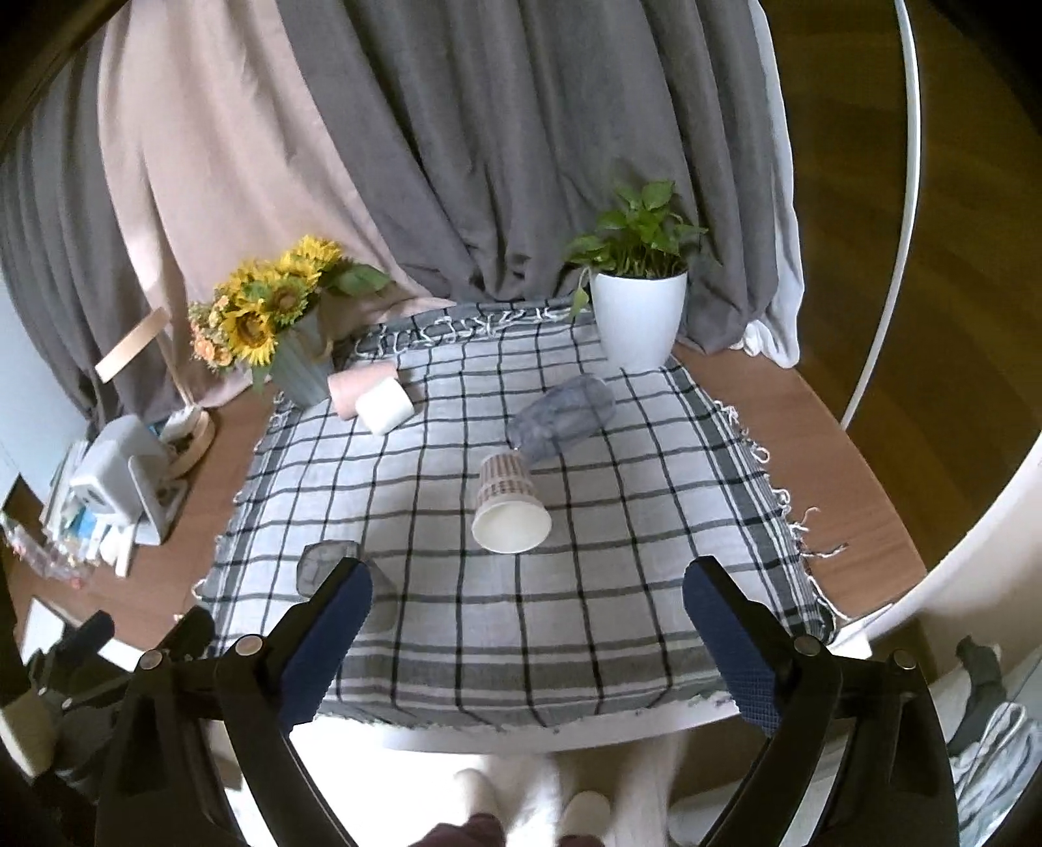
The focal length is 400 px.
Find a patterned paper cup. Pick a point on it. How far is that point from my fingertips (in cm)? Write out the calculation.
Where the fingertips would meet: pixel (530, 558), depth ~ 12.9 cm
Patterned paper cup: pixel (512, 522), depth ~ 36.6 cm
Forward = object depth - fingertip depth = 36.6 - 12.9 = 23.7 cm
Right of the fingertips ~ -1.5 cm
Down from the fingertips ~ 3.2 cm
Distance = sqrt(forward**2 + right**2 + down**2) = sqrt(23.7**2 + (-1.5)**2 + 3.2**2) = 24.0 cm
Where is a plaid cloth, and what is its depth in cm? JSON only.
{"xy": [566, 631], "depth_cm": 32.7}
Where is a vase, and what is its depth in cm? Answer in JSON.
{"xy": [301, 365], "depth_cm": 56.8}
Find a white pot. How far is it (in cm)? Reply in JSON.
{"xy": [638, 313], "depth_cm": 49.7}
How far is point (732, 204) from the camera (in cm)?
41.1
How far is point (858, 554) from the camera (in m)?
0.320
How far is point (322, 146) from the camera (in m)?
0.475
